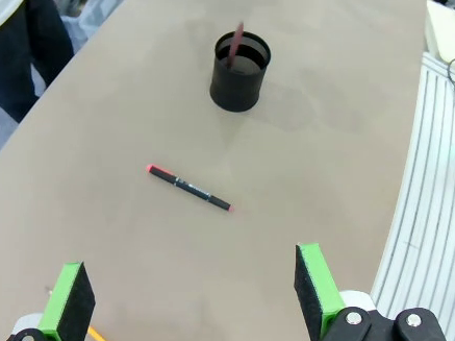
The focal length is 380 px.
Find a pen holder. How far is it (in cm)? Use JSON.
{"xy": [238, 86], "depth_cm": 54.4}
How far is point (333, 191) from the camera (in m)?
0.547
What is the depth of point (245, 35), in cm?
55.5
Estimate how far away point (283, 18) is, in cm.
69.8
